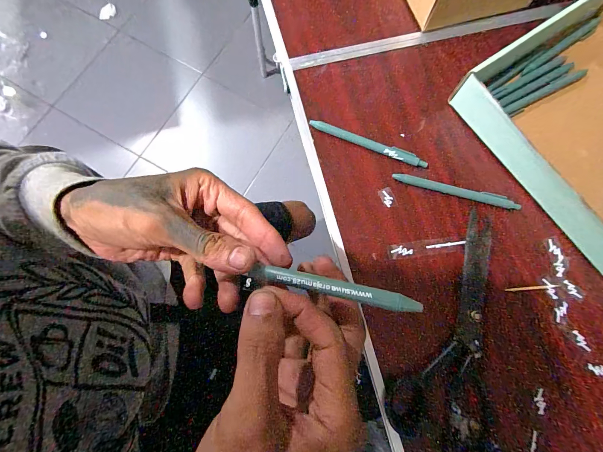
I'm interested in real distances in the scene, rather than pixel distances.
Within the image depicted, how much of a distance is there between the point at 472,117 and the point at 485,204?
0.103 meters

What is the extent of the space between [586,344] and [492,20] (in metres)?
0.402

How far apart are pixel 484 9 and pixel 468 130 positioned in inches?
6.43

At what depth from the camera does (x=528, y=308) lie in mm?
316

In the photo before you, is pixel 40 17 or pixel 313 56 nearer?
pixel 313 56

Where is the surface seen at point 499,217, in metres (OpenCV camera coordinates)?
(0.222, -0.009, 0.335)

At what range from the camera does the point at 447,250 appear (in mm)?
332

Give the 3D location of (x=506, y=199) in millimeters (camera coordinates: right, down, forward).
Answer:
(233, -30, 338)

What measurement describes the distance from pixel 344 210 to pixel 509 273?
192 millimetres

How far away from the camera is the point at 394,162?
1.152ft

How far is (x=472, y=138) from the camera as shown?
0.358 metres

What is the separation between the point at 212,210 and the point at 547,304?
35.3cm

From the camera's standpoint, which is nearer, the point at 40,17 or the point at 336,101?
the point at 336,101

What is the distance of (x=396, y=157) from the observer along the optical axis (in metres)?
0.347

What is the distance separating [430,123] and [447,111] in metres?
0.024

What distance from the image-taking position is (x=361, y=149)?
356mm

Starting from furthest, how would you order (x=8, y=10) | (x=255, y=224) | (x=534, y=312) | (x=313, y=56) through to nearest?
(x=8, y=10), (x=313, y=56), (x=534, y=312), (x=255, y=224)

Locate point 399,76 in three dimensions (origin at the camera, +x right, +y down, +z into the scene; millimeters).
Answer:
(126, -193, 385)

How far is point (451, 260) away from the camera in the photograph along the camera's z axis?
13.02 inches

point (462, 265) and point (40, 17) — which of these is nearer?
point (462, 265)

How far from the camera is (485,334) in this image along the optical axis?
12.48 inches

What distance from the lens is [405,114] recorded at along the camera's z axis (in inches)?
15.07

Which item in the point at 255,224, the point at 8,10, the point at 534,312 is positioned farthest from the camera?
the point at 8,10
